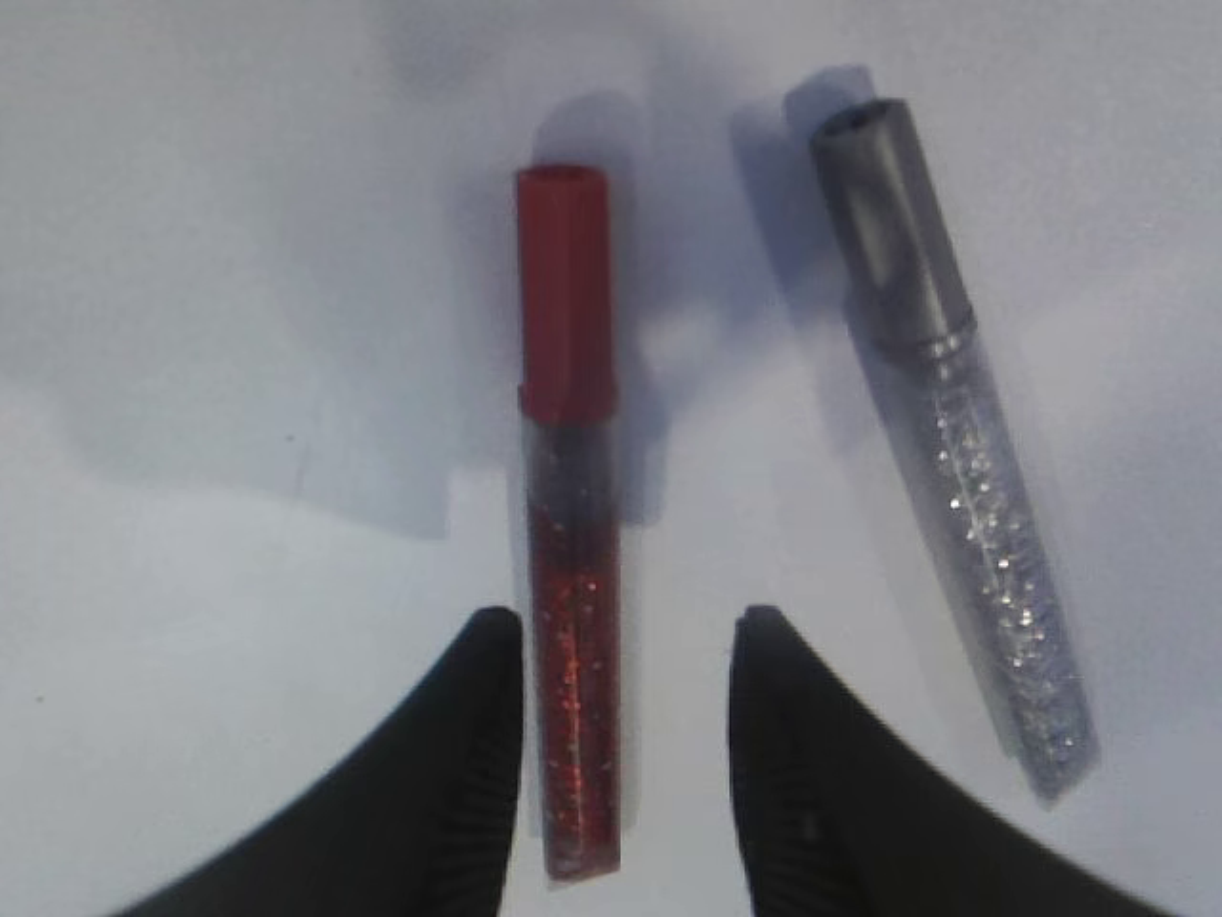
<question>Compute the depth of the red glitter glue tube at pixel (569, 537) in camera coordinates.</question>
<answer>About 14 centimetres.</answer>
